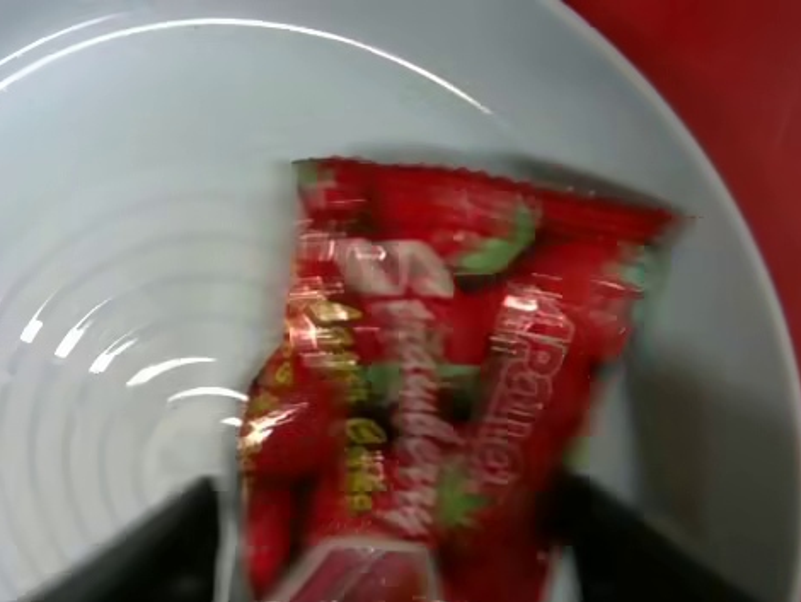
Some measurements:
Q: The snack wrapper at x=469, y=289 on the left side of the tool? Return a boolean.
A: false
Q: How far forward is the snack wrapper at x=469, y=289, measured from the fingertips along where the gripper points, in centimetres?
A: 0.7
